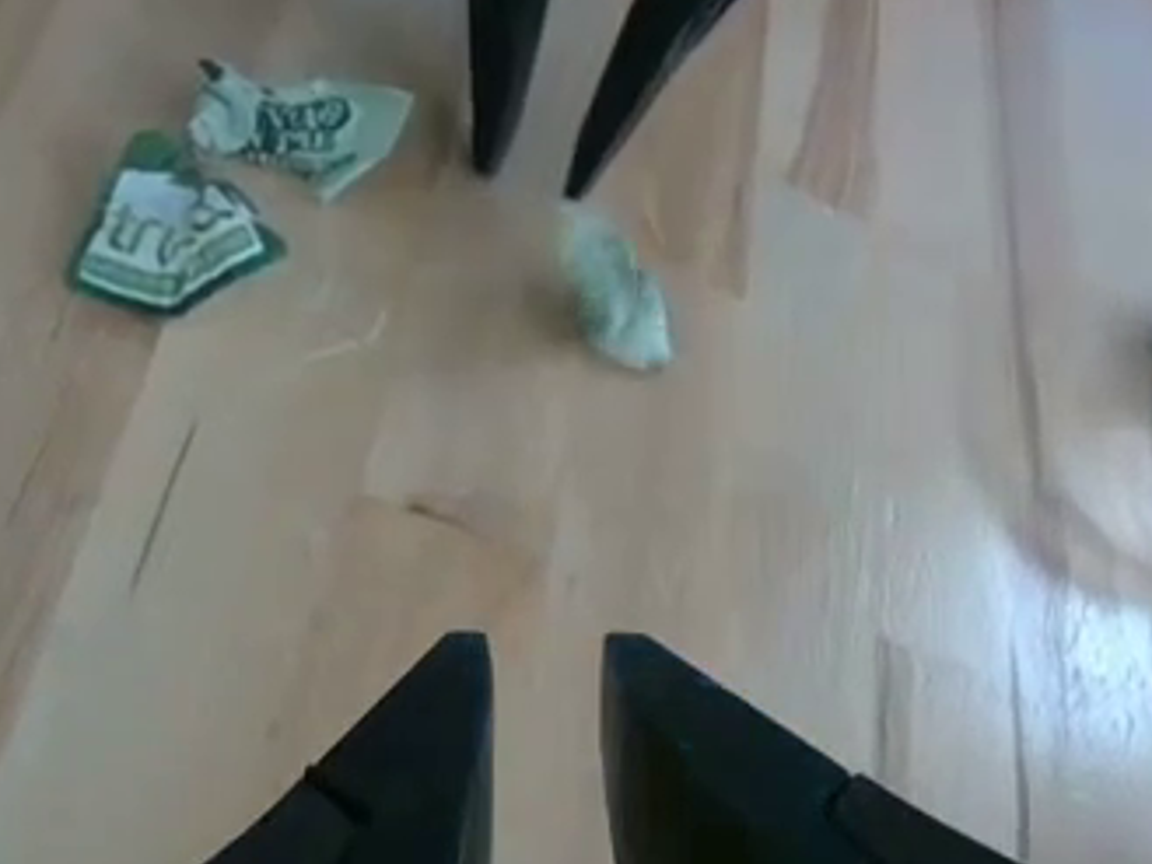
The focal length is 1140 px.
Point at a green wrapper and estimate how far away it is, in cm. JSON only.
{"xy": [176, 243], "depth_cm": 21.9}
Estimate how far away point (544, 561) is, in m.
0.238
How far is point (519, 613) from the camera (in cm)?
23.1
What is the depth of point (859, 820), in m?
0.069
